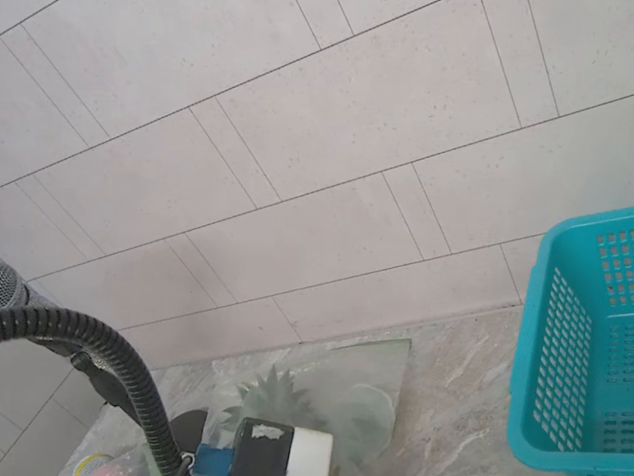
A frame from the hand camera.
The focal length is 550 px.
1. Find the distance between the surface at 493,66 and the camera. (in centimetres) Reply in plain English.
Relative to the camera, the surface at 493,66 sits at a depth of 49.6 centimetres.
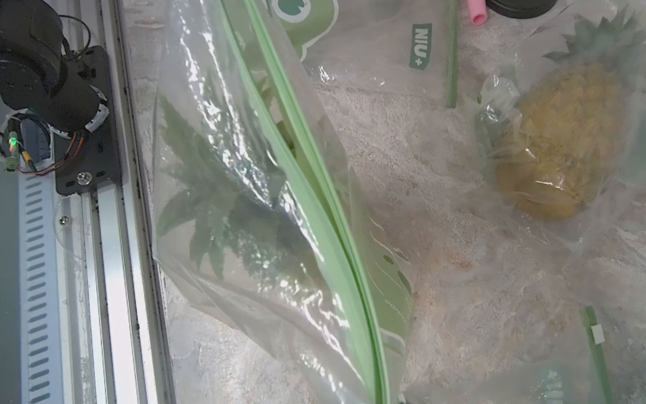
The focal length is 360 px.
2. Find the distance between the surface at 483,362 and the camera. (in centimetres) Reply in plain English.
Relative to the camera, the surface at 483,362 sits at a depth of 33.9 centimetres.
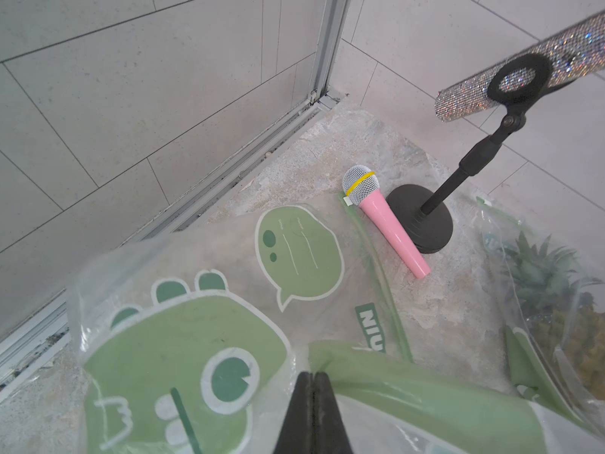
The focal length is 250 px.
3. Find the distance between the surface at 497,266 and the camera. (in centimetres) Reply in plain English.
Relative to the camera, the surface at 497,266 sits at a depth of 34.6 centimetres.
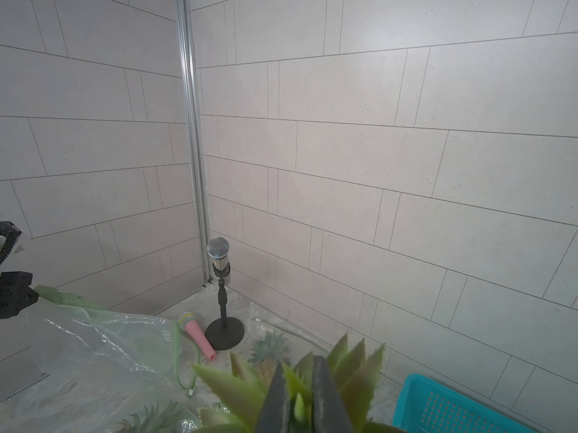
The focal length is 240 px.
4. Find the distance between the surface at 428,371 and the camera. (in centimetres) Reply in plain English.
Relative to the camera, the surface at 428,371 sits at a depth of 55.4 centimetres.
